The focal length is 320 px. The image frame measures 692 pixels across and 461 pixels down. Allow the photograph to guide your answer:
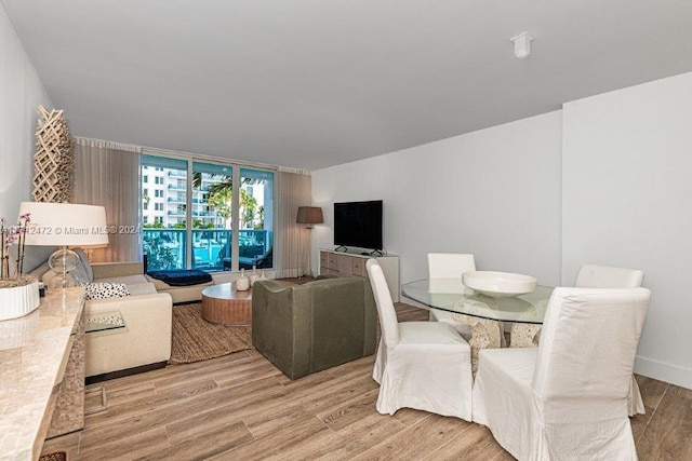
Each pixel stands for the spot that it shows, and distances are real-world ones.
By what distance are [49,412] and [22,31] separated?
2422mm

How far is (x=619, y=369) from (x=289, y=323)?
1.92 m

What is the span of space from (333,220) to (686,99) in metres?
4.92

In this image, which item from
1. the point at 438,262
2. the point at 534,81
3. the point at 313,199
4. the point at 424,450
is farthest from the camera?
the point at 313,199

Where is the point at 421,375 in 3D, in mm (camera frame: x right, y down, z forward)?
(474, 914, 2031)

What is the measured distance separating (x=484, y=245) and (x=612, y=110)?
176 centimetres

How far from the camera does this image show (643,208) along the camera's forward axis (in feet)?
8.58

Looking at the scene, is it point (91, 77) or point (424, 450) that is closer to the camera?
point (424, 450)

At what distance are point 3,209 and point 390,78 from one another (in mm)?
2750

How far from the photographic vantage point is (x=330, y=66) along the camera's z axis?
94.3 inches

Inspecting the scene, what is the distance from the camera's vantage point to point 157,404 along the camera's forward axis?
2.10m

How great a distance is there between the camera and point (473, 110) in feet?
10.7

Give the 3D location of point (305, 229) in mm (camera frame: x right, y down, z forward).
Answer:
(-886, -24, 7031)

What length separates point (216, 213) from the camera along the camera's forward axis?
6016 millimetres

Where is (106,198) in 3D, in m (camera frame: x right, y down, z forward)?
(-3.55, -0.48, 4.78)

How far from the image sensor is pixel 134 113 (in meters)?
3.52

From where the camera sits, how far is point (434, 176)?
4480 millimetres

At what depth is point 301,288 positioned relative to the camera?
240 centimetres

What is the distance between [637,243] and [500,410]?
2.00m

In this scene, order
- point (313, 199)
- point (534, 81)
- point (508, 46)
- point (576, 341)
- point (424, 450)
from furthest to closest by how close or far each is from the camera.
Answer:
point (313, 199)
point (534, 81)
point (508, 46)
point (424, 450)
point (576, 341)

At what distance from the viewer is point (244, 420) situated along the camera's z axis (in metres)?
1.94

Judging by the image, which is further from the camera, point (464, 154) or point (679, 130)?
point (464, 154)

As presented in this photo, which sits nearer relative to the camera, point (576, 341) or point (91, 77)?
point (576, 341)
